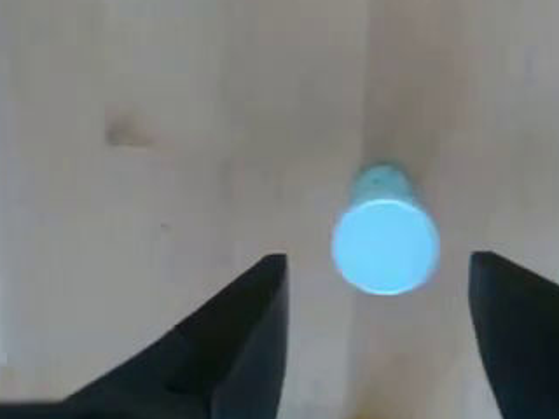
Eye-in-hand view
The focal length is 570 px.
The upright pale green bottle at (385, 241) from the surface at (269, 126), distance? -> roughly 7.6 cm
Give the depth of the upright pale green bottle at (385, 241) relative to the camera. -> roughly 14.5 cm
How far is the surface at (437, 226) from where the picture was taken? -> roughly 20.2 cm
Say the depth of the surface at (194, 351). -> roughly 7.0 cm
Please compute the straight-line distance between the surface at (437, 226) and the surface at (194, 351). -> roughly 14.9 cm
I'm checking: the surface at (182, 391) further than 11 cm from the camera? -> no
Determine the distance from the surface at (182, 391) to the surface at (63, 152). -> roughly 17.7 cm
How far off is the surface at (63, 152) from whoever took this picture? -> roughly 21.9 cm
